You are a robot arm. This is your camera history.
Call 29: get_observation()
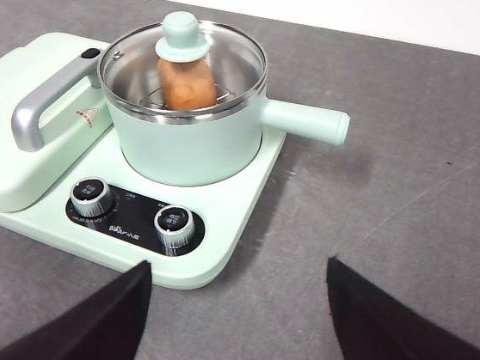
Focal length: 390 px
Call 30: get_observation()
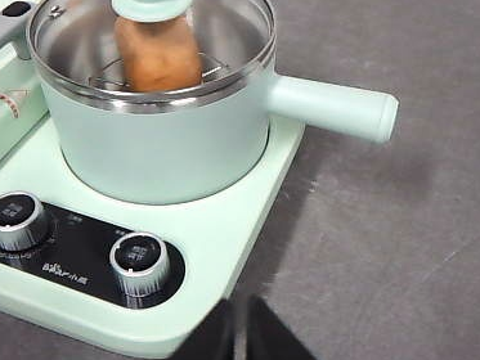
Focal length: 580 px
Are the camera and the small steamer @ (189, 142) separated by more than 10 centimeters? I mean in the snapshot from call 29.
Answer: Yep.
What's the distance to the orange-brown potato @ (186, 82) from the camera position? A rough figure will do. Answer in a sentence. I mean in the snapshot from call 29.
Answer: The orange-brown potato @ (186, 82) appears at a camera distance of 36 centimeters.
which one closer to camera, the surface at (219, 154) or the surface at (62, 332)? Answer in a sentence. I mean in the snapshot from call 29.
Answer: Between the surface at (219, 154) and the surface at (62, 332), the one that comes first in depth is the surface at (62, 332).
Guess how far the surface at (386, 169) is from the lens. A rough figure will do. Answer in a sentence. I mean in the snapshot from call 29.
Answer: Seen from the camera, the surface at (386, 169) lies at a depth of 48 centimeters.
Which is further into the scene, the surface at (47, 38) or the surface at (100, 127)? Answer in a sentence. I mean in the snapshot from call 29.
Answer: Given the surface at (47, 38) and the surface at (100, 127), the farther one from the lens is the surface at (47, 38).
